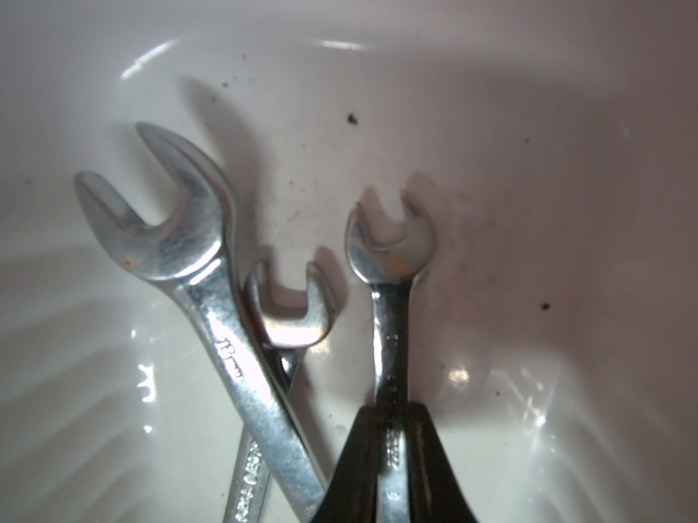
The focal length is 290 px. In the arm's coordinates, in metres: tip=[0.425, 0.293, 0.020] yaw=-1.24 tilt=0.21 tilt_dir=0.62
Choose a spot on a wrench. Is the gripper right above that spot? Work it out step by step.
Wrench: at (179, 253)
Going straight down, the gripper lands at: (392, 425)
Offset right in the picture ≈ -0.052 m
Offset up in the picture ≈ 0.056 m
Picture right, in the arm's axes = (cos(yaw), sin(yaw)) = (cos(-1.24), sin(-1.24)) = (0.325, -0.946)
Picture up, in the arm's axes = (-sin(yaw), cos(yaw)) = (0.946, 0.325)
Move = offset right × picture right + offset up × picture up = -0.052 × (0.325, -0.946) + 0.056 × (0.946, 0.325) = (0.036, 0.067) m
Goal = tip + move = (0.425, 0.293) + (0.036, 0.067) = (0.461, 0.360) m
Length of the move = √(0.036² + 0.067²) = 0.076 m
Lined up (within 0.02 m)? 0.076 ≥ 0.02, so no
